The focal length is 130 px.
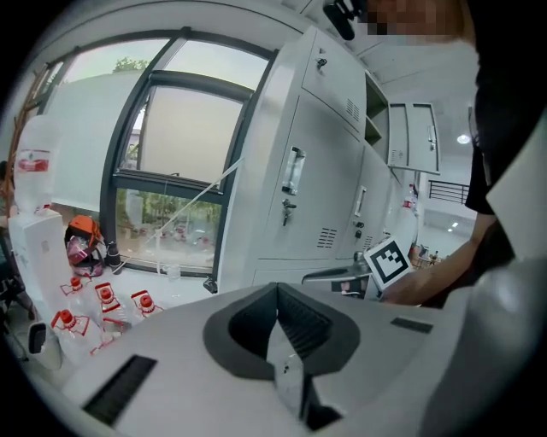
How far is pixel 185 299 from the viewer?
66.1 cm

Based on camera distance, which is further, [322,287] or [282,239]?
[282,239]

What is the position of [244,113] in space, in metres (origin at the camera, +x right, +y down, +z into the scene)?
(-0.245, -0.856, 0.856)

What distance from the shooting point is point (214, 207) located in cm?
95.5

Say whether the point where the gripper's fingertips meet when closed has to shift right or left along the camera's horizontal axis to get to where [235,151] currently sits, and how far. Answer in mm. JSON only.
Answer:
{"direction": "left", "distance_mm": 304}

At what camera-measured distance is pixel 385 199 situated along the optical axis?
1.663 feet

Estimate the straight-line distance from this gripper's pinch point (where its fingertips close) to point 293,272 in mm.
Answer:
266

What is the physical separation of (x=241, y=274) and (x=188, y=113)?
49.39 inches

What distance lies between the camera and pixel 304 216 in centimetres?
32.3

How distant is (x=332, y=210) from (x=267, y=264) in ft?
0.79

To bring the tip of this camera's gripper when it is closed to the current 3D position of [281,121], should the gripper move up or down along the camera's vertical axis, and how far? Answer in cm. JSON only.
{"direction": "up", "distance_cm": 27.2}

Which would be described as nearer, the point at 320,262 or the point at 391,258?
the point at 391,258

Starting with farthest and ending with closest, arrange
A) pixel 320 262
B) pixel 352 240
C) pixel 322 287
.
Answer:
pixel 352 240
pixel 320 262
pixel 322 287

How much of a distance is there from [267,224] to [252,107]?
111.1 centimetres

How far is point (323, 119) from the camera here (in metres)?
0.29

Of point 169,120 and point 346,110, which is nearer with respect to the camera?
point 346,110

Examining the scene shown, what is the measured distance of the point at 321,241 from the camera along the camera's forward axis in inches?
14.57

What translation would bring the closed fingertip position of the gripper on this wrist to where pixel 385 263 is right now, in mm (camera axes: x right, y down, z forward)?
(169, 17, 54)

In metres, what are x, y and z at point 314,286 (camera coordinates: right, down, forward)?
(0.076, 0.125, 0.220)

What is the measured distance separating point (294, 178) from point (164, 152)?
1122 mm

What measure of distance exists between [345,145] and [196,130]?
1091mm

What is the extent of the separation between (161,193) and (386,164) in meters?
1.34

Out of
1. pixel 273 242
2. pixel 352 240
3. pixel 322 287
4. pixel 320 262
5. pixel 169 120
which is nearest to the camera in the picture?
pixel 322 287

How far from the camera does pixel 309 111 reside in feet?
0.87

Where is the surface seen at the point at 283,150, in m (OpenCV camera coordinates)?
(0.020, -0.152, 0.263)

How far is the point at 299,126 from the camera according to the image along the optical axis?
0.866ft

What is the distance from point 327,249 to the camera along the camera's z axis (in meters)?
0.39
